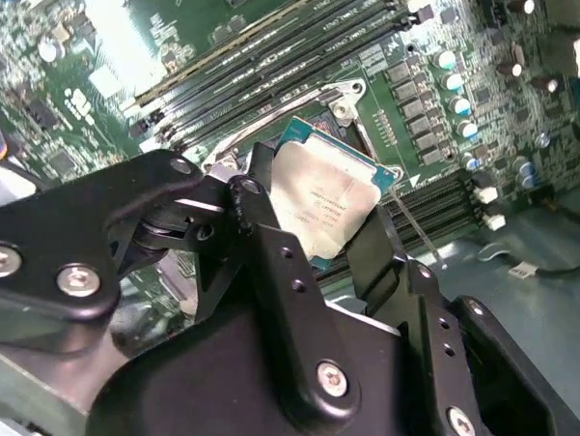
range delta the surface at (x=379, y=128) minus the cpu at pixel (x=326, y=200) - 72 millimetres.
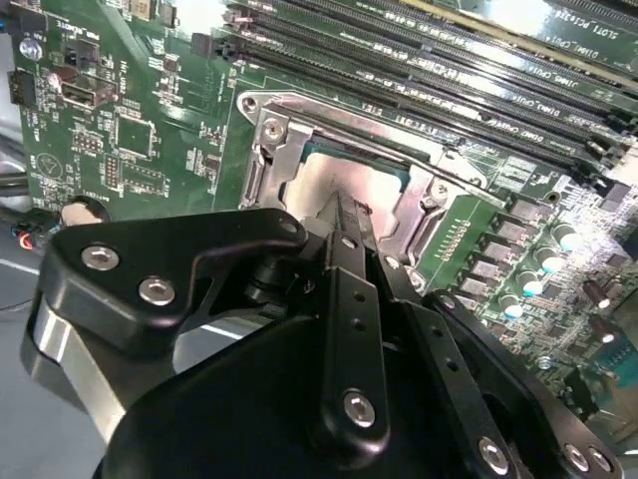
range delta the cpu at pixel (x=329, y=186) minus the surface at (x=484, y=56) - 26 millimetres.
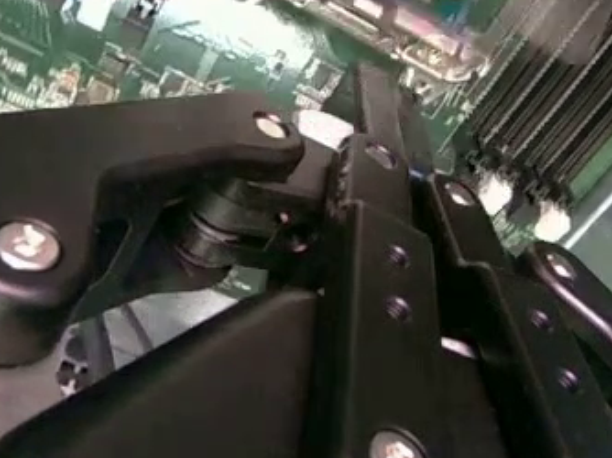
range delta the surface at (x=349, y=196) minus the surface at (x=94, y=420) - 43 millimetres.
